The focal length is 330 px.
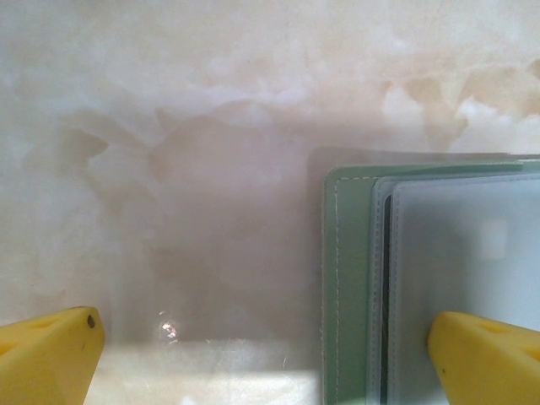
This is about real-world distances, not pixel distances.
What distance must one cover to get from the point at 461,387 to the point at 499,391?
0.014m

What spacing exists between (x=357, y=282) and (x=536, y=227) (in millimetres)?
54

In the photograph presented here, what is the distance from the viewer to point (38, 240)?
3.77 inches

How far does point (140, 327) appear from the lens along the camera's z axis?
10.0 centimetres

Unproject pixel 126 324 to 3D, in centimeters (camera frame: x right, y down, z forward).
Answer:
(-4.2, 3.6, 10.0)

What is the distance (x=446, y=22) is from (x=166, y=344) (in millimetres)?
123

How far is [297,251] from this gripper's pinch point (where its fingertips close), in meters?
0.023

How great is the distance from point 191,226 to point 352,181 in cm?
4.8

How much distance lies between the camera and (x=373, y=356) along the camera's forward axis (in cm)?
10.0

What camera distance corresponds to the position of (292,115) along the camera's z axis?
93mm

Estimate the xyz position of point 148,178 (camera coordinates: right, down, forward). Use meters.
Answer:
(-0.033, -0.008, 0.094)

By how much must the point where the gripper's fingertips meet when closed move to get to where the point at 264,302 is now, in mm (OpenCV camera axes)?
(-1, -5, 6)

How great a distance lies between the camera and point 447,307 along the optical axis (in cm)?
9.7

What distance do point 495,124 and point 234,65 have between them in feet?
0.251

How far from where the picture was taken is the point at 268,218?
97mm

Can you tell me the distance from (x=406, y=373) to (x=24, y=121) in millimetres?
133

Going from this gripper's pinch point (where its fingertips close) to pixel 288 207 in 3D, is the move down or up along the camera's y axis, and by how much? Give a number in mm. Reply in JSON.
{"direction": "up", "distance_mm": 33}

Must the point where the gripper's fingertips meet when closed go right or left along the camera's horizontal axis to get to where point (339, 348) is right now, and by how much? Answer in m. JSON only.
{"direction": "right", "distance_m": 0.022}

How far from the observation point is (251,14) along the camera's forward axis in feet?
0.292

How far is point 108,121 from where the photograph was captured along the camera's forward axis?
92 mm

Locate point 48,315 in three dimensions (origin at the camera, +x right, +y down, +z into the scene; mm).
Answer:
(-56, 28, 84)

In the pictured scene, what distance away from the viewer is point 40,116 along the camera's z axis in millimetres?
91
